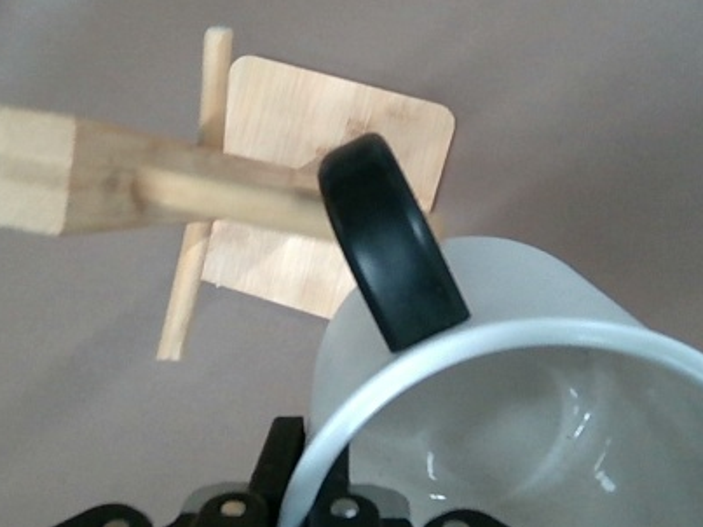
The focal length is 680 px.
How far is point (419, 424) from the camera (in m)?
0.207
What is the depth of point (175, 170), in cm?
17.2
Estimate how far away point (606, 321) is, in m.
0.116
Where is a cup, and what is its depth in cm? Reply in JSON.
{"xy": [543, 412], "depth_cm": 20.3}
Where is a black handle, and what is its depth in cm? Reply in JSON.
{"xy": [391, 252], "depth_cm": 11.7}
